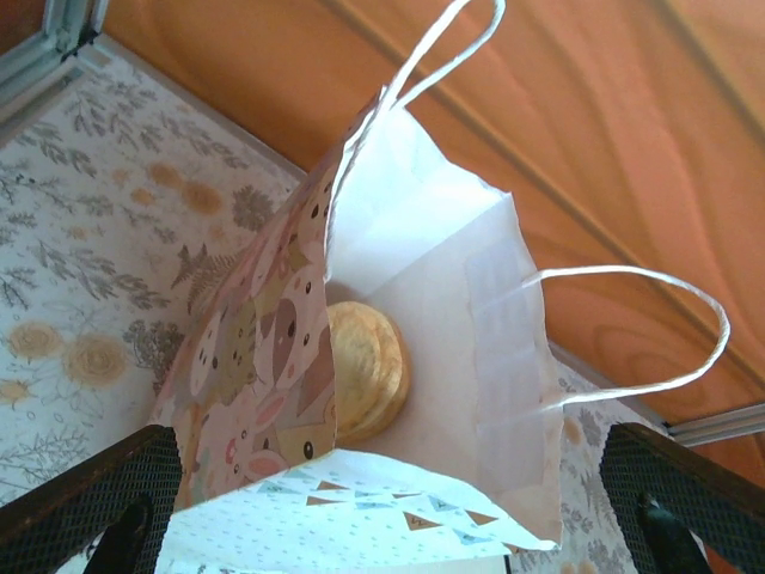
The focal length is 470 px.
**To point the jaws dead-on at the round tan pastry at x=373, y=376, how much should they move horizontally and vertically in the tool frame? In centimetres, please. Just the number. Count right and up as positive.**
[-0.9, -10.9]

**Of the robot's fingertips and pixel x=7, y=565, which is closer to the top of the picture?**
The robot's fingertips

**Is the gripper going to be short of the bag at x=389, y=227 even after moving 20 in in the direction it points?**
Nope

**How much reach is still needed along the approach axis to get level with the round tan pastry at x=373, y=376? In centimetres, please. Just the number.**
16.7

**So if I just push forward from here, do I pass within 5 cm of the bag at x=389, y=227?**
Yep

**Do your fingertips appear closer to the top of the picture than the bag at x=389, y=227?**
Nope

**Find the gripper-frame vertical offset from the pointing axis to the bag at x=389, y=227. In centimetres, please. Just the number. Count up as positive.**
-3.3

